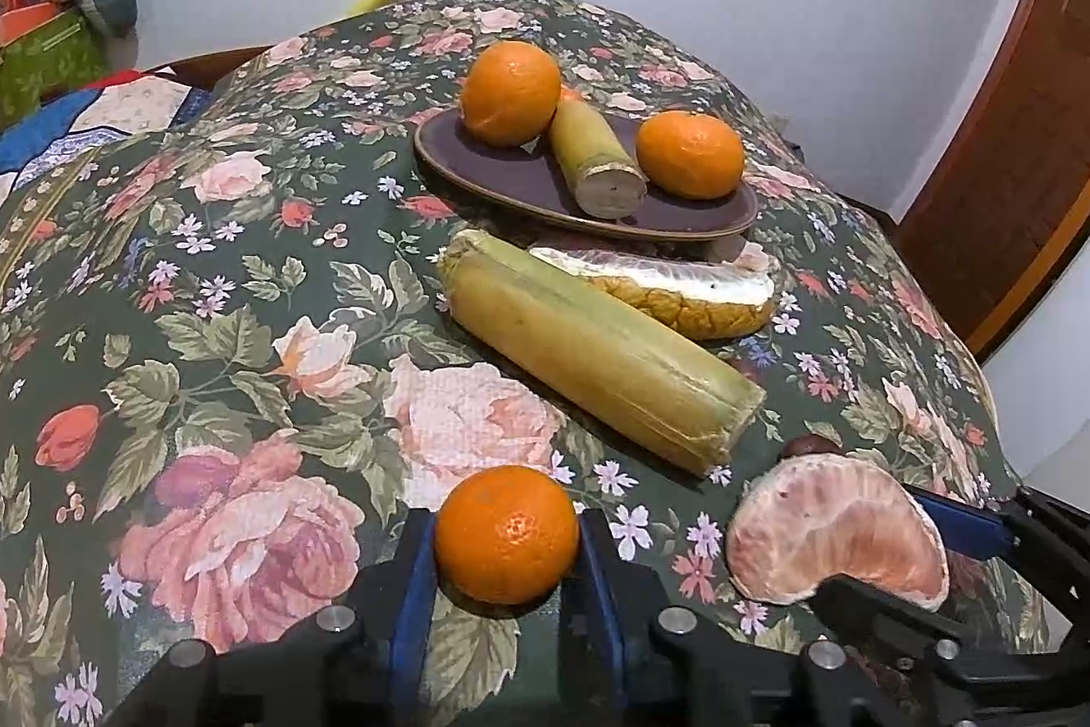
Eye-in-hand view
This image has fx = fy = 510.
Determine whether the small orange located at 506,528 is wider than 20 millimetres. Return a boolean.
True
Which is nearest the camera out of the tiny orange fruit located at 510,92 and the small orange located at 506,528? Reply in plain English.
That's the small orange.
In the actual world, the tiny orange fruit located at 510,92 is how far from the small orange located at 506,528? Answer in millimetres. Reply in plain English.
About 228 millimetres apart.
